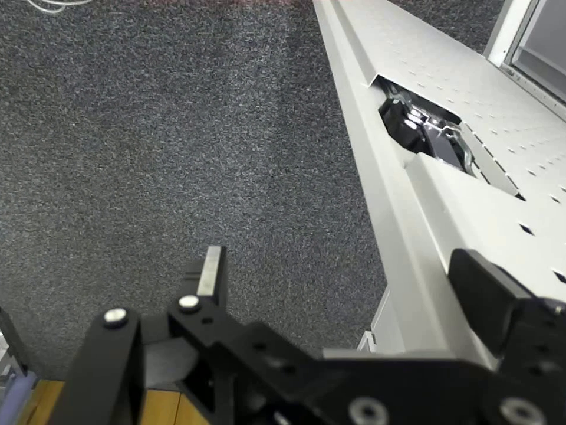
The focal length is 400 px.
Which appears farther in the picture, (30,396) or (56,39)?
(30,396)

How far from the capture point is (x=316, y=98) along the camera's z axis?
53.84 inches

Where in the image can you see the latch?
(414, 126)

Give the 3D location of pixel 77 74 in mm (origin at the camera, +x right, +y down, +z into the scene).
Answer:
(-692, -466, 1312)

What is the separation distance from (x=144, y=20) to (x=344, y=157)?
0.811m

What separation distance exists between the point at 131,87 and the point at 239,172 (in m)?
0.486

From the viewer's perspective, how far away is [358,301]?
200.9 cm

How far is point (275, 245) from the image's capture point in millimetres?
1784

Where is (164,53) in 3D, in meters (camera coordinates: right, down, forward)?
(-0.383, -0.511, 1.272)

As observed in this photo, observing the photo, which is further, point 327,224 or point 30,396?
point 30,396

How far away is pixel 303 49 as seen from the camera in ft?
4.160

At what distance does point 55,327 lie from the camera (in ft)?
7.205

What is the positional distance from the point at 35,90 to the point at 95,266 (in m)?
0.878

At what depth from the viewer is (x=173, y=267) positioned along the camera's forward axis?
1.881 metres

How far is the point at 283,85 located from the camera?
133.8 centimetres

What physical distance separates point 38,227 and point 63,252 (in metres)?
0.165

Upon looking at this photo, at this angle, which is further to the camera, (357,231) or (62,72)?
(357,231)

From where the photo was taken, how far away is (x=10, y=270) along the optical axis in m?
1.916
